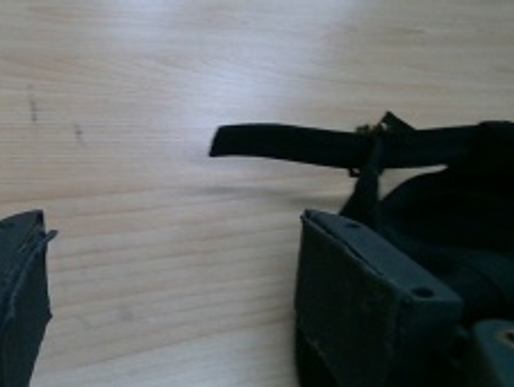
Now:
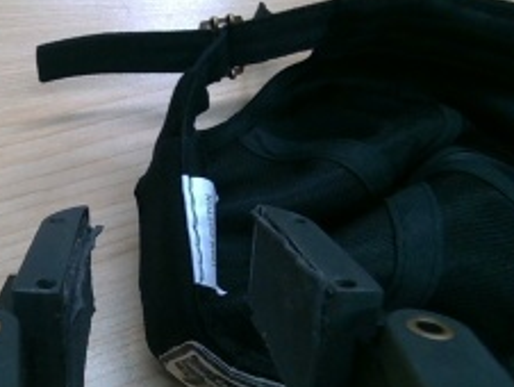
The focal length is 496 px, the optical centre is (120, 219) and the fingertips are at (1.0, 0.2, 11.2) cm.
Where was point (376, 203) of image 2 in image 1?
out of view
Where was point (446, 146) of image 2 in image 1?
out of view
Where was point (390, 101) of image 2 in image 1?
out of view
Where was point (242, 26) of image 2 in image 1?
[391, 135]
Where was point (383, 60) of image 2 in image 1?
[511, 182]
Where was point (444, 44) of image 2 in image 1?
out of view
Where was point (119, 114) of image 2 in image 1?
[265, 194]
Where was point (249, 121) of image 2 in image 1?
[380, 217]
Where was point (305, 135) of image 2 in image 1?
[441, 239]
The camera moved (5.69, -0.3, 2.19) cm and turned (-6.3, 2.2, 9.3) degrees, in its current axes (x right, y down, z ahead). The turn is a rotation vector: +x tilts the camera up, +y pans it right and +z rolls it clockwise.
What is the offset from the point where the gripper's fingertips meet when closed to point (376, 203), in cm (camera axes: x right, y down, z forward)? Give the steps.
Same point in image 1: out of view, so can't triangulate
Estimated depth: about 17.3 cm
Right of the camera = (x - centre x) * depth / focal length = (376 - 120) * 17.3 / 496 = 8.9 cm
Down from the camera = (y - centre y) * depth / focal length = (203 - 219) * 17.3 / 496 = -0.6 cm
From the fingertips = (right, down, depth) - fingertips = (8.9, -0.6, 17.3) - (1.0, 0.2, 11.2) = (7.9, -0.8, 6.1) cm
Is that point where the fingertips would close? no
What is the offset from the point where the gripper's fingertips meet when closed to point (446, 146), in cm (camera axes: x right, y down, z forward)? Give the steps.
Same point in image 1: out of view, so can't triangulate
Estimated depth: about 20.0 cm
Right of the camera: about 13.3 cm
Down from the camera: about -2.9 cm
From the fingertips = (right, down, depth) - fingertips = (13.3, -2.9, 20.0) - (1.0, 0.2, 11.2) = (12.3, -3.1, 8.8) cm
Is that point where the fingertips would close? no
